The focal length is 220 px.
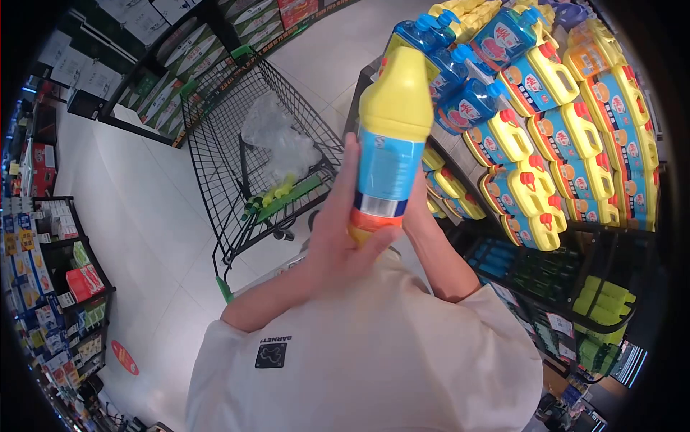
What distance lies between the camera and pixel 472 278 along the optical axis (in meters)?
0.316

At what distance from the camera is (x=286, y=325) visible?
24.1 centimetres

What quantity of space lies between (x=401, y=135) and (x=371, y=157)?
3.5 centimetres

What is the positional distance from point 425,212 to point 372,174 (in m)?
0.131

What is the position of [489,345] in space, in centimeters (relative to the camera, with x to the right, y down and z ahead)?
(17.2, 13.9, 17.2)

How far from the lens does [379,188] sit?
203 mm

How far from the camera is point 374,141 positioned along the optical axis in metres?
0.178

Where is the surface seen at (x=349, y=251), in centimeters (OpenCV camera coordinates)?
(1.4, 3.1, 22.4)

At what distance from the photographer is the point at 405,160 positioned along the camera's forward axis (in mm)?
182

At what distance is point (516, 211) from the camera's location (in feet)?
1.622

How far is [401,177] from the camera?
19.2 cm

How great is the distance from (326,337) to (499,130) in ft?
1.952

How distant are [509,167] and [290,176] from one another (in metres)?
0.818

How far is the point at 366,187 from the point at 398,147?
1.96 inches

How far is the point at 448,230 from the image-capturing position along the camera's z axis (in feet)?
3.871

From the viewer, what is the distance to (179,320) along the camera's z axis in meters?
1.579

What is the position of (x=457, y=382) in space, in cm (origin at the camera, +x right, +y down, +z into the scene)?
(11.4, 15.1, 14.2)

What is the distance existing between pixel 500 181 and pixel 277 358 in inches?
25.78
